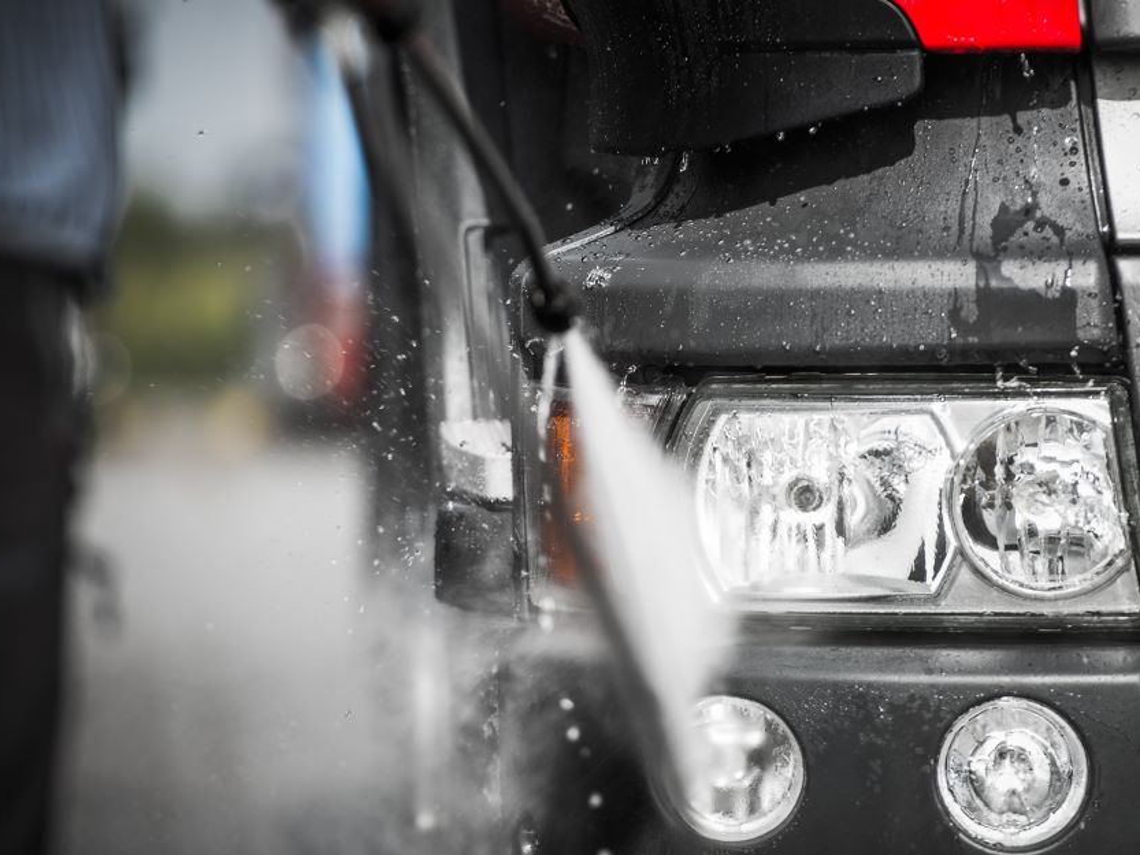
estimated 3D distance, the round fog lamp seen at (1012,773) to the black hose seen at (505,183): 0.7 m.
point-to-point distance the fog lamp bezel seen at (1047,824)–the round headlight reflector seen at (1042,504): 0.3 m.
the spot at pixel (734,635) → the headlight housing seen at (897,497) length: 0.2 m.
the black hose depth estimate: 1.6 m.
the headlight housing seen at (897,497) depth: 1.8 m.
